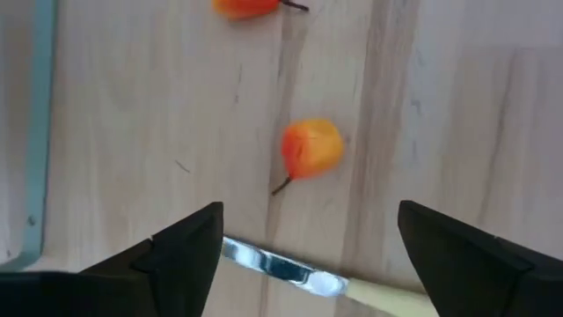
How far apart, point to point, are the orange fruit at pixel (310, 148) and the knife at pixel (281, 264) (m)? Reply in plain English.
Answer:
Looks like 0.072 m.
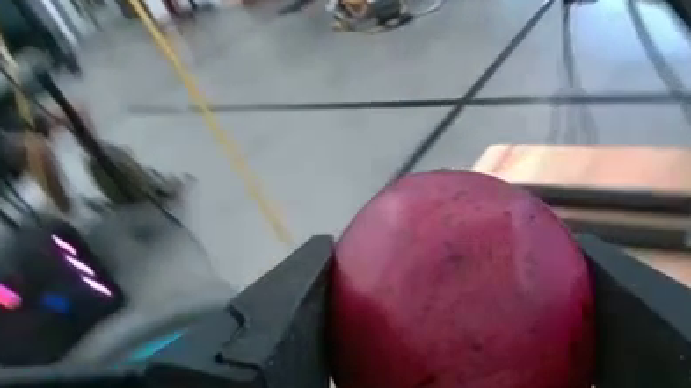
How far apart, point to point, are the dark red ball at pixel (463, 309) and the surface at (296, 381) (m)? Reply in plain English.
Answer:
Looks like 0.026 m.
